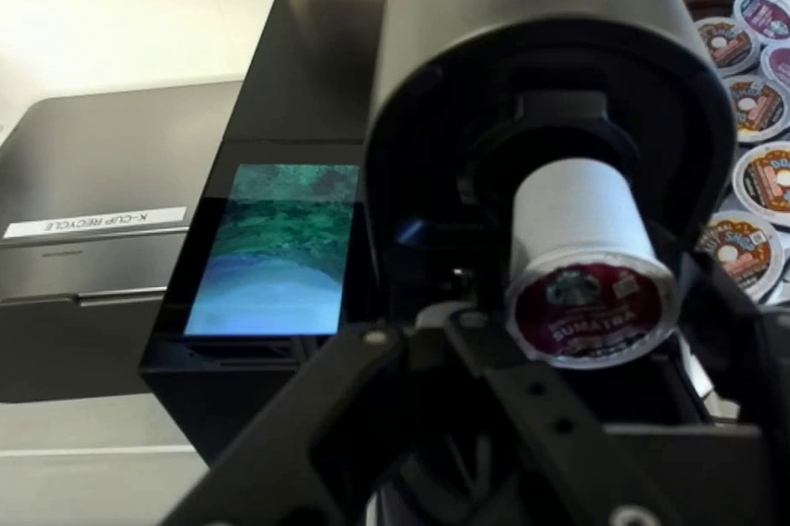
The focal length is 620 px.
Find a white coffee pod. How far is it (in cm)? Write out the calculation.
Location: (579, 208)
Endpoints: (590, 159), (590, 368)
Span in pixels = 368 - 159 = 209 px
True span ~ 5.8 cm
Distance from the camera = focal length * true span / span in pixels = 620 * 5.8 / 209 = 17.2 cm
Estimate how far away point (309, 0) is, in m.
0.395
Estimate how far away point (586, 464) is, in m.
0.078
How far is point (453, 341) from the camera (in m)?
0.117
